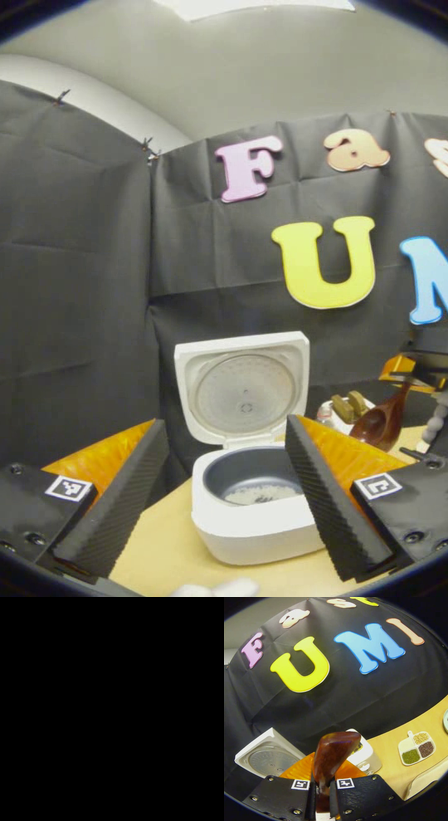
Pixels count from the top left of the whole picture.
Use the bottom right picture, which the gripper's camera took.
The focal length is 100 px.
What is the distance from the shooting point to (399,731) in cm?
43.9

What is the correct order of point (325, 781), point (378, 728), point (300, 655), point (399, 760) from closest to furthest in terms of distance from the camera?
point (325, 781) < point (399, 760) < point (300, 655) < point (378, 728)

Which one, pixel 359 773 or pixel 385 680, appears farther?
pixel 385 680

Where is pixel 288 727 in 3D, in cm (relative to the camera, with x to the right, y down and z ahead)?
(-31.1, 13.9, 60.6)

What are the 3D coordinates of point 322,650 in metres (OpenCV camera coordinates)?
(-0.055, -0.350, 0.439)

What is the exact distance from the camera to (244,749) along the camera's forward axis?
171 mm

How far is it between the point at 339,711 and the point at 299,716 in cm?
24.4

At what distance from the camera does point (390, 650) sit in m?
0.406

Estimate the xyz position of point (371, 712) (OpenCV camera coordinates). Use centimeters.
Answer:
(20.5, 2.2, 54.6)

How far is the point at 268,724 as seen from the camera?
0.610 m

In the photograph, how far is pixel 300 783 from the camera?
5.7 centimetres

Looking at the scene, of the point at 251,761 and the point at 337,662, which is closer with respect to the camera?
the point at 251,761

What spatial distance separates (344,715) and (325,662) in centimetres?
33.7

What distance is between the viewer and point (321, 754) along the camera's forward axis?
6.1 centimetres

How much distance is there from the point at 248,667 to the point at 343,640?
0.690m

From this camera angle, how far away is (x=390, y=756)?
0.345 metres

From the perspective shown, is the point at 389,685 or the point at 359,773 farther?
the point at 389,685

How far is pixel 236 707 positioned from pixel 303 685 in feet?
2.190

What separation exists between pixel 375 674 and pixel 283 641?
0.576m

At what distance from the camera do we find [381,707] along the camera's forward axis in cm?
53.2

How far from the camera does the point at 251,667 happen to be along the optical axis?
0.465 m

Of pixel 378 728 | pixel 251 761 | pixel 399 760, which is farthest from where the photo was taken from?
pixel 378 728

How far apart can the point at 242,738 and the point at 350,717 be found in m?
1.014
